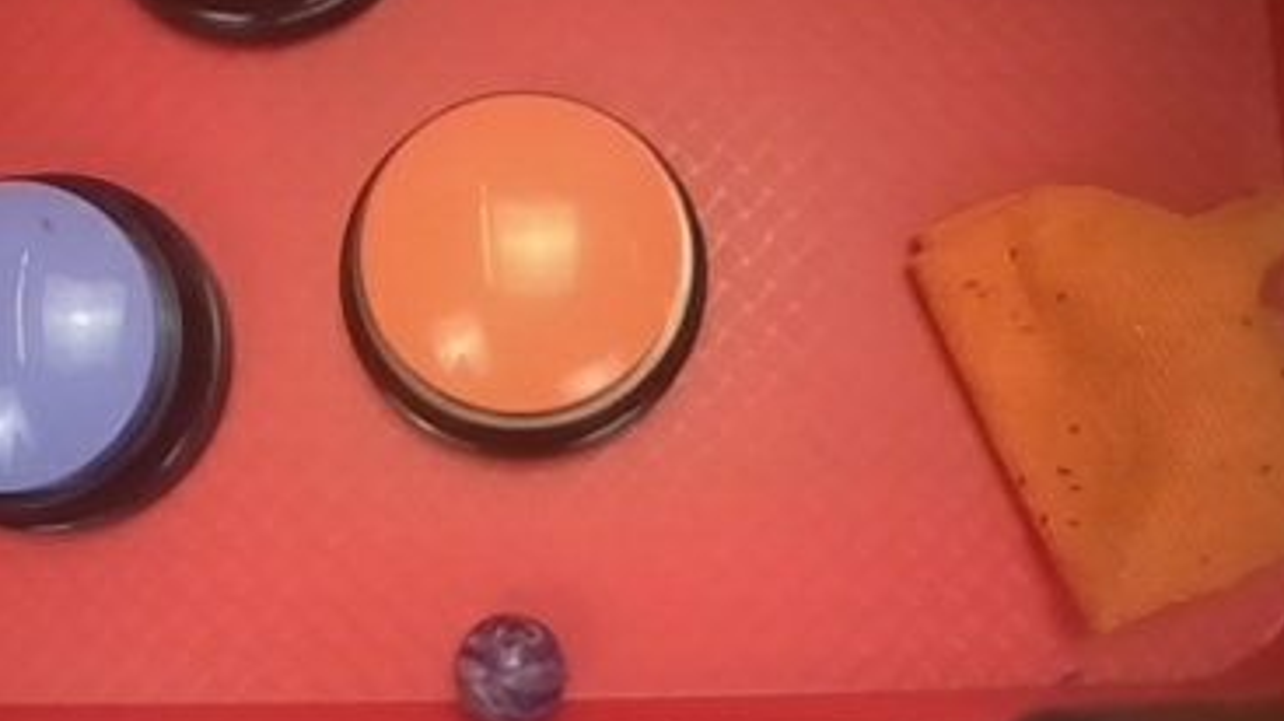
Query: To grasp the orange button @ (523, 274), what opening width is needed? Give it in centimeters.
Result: Roughly 7.7 cm.
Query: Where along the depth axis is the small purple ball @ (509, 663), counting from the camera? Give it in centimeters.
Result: Roughly 26.0 cm.
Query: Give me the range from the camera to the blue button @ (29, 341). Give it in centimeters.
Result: Roughly 25.0 cm.
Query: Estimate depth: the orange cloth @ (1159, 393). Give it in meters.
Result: Roughly 0.263 m.
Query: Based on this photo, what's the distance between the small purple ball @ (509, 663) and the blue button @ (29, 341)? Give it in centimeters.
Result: Roughly 12.7 cm.
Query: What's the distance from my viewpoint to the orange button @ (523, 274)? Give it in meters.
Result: Roughly 0.250 m.
